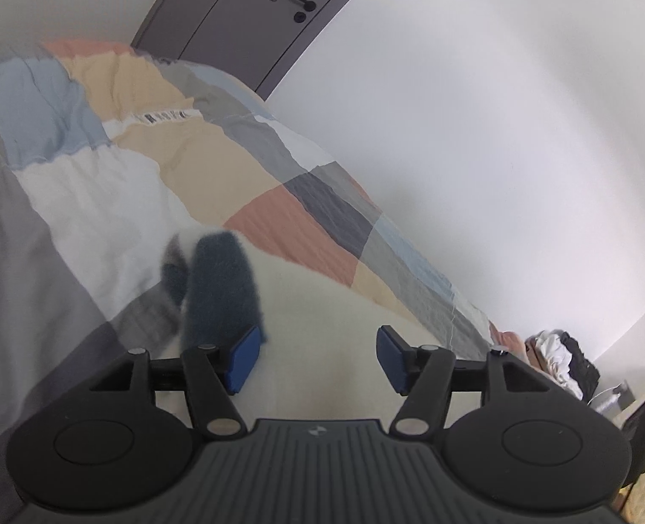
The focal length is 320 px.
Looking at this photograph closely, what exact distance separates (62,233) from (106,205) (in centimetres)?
5.8

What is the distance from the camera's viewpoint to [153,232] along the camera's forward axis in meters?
0.254

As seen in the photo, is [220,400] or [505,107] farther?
[505,107]

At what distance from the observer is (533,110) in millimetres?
907

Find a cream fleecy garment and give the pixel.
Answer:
[341,315]

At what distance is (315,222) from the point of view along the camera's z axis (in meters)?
0.511

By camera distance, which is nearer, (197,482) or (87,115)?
(197,482)

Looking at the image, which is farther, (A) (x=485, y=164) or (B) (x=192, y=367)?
(A) (x=485, y=164)

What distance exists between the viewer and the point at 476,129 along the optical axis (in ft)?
3.317

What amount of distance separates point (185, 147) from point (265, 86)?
37.42 inches

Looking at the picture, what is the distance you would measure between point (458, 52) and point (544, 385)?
1246 millimetres

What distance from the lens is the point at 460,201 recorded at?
1.133 meters

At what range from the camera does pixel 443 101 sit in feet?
3.303

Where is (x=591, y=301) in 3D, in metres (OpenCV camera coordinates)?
(1.263, 0.188, 1.092)

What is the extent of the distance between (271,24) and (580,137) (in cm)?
133.3

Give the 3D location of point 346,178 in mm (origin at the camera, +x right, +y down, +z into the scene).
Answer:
(61, -209, 779)

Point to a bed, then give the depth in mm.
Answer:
(107, 195), 242 mm

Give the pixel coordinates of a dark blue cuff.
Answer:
(222, 285)

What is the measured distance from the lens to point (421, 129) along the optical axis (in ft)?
3.520

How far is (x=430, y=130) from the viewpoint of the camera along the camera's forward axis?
106.3 centimetres
